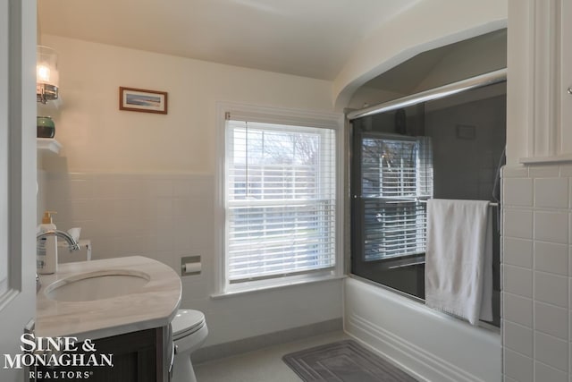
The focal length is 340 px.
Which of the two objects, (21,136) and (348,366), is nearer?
(21,136)

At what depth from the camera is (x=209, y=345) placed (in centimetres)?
236

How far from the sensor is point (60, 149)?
199cm

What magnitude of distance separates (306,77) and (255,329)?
77.6 inches

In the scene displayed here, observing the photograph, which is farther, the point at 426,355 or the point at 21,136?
the point at 426,355

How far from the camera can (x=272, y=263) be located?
8.50 ft

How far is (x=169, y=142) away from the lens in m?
2.25

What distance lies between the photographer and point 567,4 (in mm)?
1140

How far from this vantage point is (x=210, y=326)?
7.76ft

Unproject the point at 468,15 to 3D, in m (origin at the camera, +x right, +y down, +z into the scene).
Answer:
(0.92, -0.88, 1.70)

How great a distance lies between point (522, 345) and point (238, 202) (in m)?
1.79

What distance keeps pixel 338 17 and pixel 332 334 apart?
2344mm

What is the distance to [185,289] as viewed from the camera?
229 centimetres

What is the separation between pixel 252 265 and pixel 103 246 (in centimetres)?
100

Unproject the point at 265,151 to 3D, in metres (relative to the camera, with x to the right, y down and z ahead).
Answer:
(-0.15, -0.29, 2.54)

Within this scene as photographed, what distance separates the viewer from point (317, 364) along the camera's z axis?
2.30 meters

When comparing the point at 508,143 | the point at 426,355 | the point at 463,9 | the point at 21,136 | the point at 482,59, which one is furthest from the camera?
the point at 482,59

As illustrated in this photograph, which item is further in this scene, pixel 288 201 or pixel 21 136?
pixel 288 201

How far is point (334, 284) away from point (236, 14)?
6.95 feet

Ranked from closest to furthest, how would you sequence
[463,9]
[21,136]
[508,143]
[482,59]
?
[21,136] < [508,143] < [463,9] < [482,59]

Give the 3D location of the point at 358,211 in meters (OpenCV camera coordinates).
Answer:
(0.60, 0.17, 2.79)

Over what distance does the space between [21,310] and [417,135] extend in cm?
230

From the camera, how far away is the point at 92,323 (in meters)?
0.91
